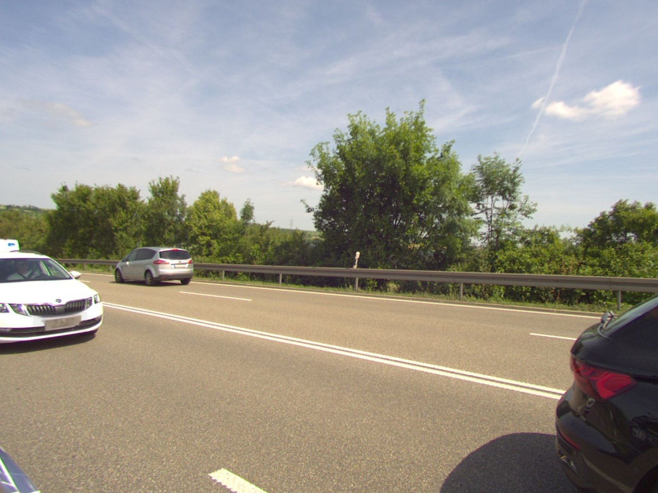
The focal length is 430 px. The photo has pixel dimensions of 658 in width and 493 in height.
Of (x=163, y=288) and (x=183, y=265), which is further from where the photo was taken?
(x=163, y=288)

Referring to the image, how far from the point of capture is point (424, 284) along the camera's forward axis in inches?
633

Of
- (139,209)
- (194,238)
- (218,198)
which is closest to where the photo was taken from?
(194,238)

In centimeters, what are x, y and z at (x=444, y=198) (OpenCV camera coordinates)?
(426, -171, 1591)

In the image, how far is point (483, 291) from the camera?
14364 millimetres

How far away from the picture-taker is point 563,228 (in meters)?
14.9

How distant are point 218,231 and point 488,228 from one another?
20.3m

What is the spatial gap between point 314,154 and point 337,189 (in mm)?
1817

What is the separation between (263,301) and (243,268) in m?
6.88

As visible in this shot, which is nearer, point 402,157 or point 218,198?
point 402,157

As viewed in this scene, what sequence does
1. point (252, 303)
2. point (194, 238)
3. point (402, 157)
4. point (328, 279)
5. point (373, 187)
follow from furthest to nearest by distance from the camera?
point (194, 238) > point (328, 279) > point (373, 187) > point (402, 157) > point (252, 303)

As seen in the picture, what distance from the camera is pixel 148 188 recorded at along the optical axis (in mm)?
29316

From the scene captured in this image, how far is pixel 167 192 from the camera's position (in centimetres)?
2985

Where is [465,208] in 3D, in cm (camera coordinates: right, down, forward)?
(531, -144, 1666)

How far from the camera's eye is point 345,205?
18.9m

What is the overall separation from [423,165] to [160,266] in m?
11.2

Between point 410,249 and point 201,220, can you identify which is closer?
point 410,249

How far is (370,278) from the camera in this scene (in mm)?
14768

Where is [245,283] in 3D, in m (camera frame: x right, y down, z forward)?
(-3.61, 1.57, 18.91)

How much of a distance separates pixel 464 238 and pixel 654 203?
5778mm

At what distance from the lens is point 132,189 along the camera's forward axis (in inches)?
1422

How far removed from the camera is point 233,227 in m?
24.5

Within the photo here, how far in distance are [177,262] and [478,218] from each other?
12.3 metres
